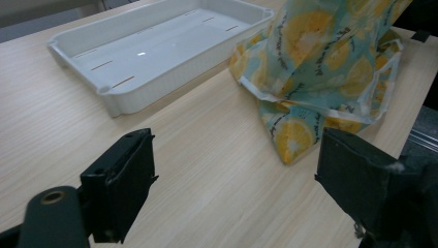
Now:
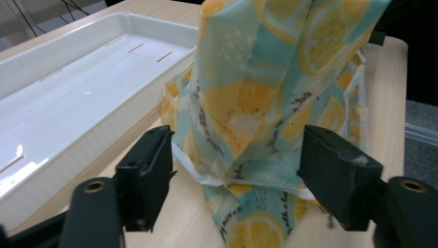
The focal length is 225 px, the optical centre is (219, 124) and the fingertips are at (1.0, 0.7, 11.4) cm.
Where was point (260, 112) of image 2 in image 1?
[319, 30]
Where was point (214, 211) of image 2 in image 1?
[267, 120]
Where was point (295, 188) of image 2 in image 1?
[328, 109]
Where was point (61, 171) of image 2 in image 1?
[158, 88]
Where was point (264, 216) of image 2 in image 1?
[303, 122]
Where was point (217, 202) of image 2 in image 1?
[269, 116]
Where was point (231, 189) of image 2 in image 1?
[283, 103]
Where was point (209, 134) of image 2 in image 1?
[281, 54]
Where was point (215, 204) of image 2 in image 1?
[268, 116]
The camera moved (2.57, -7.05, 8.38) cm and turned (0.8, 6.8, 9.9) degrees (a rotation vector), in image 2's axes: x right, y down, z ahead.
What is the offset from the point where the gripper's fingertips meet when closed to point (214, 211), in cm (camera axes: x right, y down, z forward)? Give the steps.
Match in image 1: (267, 120)
Lens distortion: small
Corrected for the turn = (267, 120) rotated by (-0.8, -6.8, -9.9) degrees = (239, 117)
Parallax in y = 117 - 211 = -94 px
Pixels from centre = 117 - 124 = -7 px
Depth = (focal length × move down - pixels from centre × move ahead) / parallax = (225 × (-7.05) - (-7) × 8.38) / (-94) = (-1586.25 - (-58.66)) / (-94) = -1527.59 / (-94) = 16.3 cm
Right of the camera = (x - centre x) × depth / focal length = (214 - 219) × 16.3 / 225 = -0.4 cm
Down from the camera = (y - centre y) × depth / focal length = (211 - 124) × 16.3 / 225 = 6.3 cm
From the fingertips = (right, down, depth) - fingertips = (-0.4, 6.3, 16.3) - (1.0, 0.7, 11.4) = (-1.4, 5.6, 4.9) cm
Would the fingertips close on that exact spot? no
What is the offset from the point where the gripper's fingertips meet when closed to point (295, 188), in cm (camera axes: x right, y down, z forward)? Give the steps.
Match in image 1: (328, 109)
Lens distortion: small
Corrected for the turn = (328, 109) rotated by (-0.8, -6.8, -9.9) degrees = (293, 97)
Parallax in y = 97 - 188 = -91 px
Pixels from centre = 97 - 124 = -27 px
Depth = (focal length × move down - pixels from centre × move ahead) / parallax = (225 × (-7.05) - (-27) × 8.38) / (-91) = (-1586.25 - (-226.26)) / (-91) = -1359.99 / (-91) = 14.9 cm
Right of the camera = (x - centre x) × depth / focal length = (295 - 219) × 14.9 / 225 = 5.0 cm
Down from the camera = (y - centre y) × depth / focal length = (188 - 124) × 14.9 / 225 = 4.2 cm
From the fingertips = (right, down, depth) - fingertips = (5.0, 4.2, 14.9) - (1.0, 0.7, 11.4) = (4.0, 3.5, 3.5) cm
Would the fingertips close on that exact spot? no
